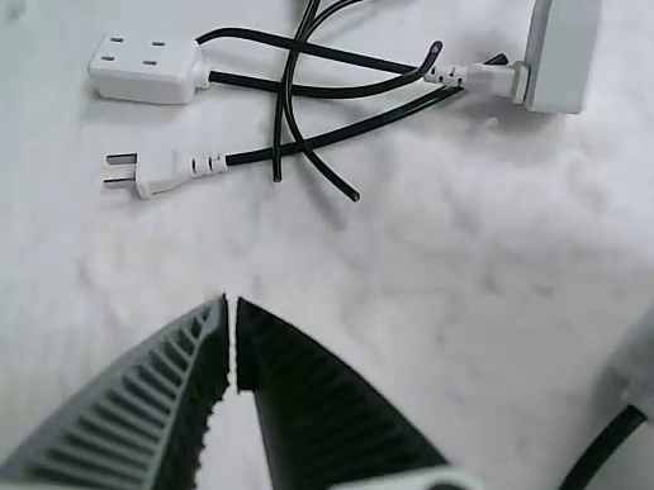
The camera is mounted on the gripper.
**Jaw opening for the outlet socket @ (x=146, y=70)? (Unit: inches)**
1.1 in

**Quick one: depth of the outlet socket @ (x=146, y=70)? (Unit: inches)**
10.2 in

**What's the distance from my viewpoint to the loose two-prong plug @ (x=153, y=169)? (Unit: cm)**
23.9 cm

